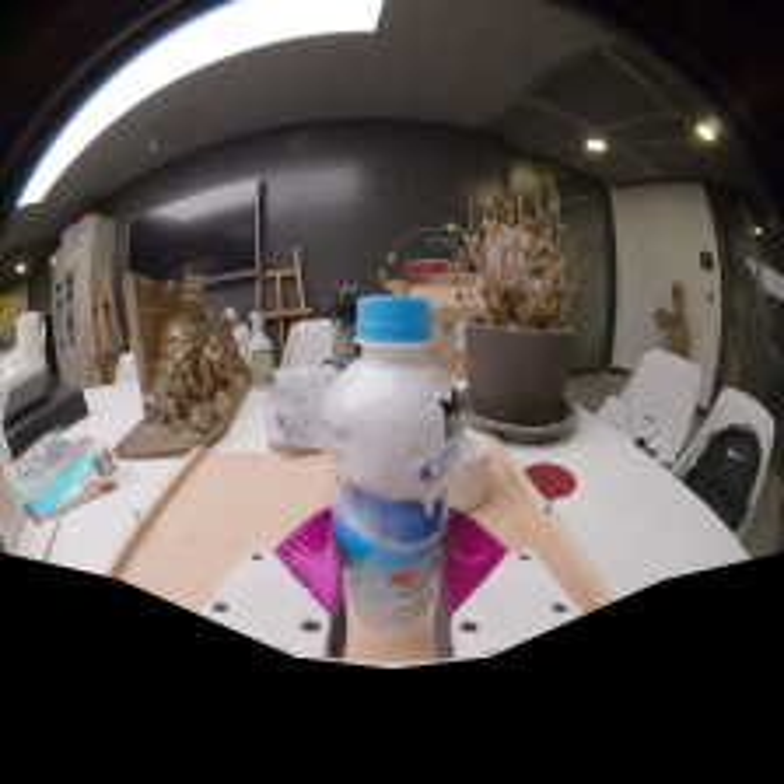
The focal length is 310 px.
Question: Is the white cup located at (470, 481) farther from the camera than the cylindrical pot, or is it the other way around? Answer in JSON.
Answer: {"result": "cylindrical pot"}

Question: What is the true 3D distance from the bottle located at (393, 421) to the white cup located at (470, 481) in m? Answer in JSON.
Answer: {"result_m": 0.288}

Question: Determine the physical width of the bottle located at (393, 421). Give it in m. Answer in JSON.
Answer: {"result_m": 0.041}

